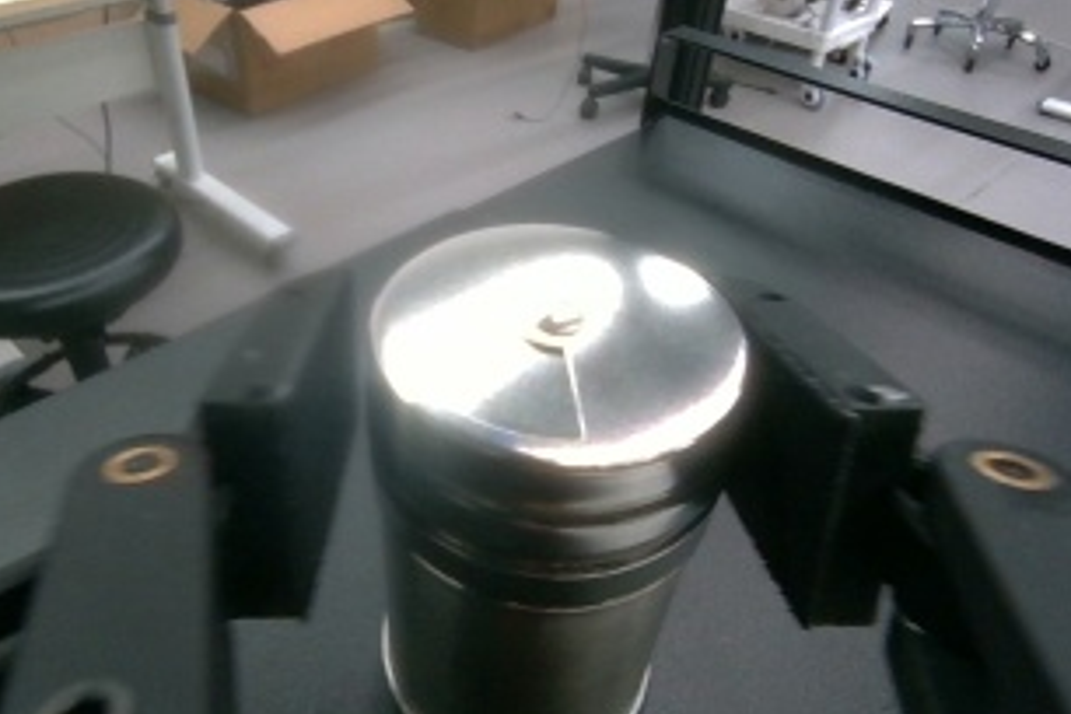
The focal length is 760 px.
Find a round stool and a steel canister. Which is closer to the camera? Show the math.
Round stool: pixel (36, 260), depth ≈ 86.4 cm
Steel canister: pixel (558, 344), depth ≈ 6.9 cm
Depths: 6.9 < 86.4
Closer: steel canister
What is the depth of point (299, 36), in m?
2.012
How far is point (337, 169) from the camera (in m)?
1.925
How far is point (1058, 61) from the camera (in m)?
2.688
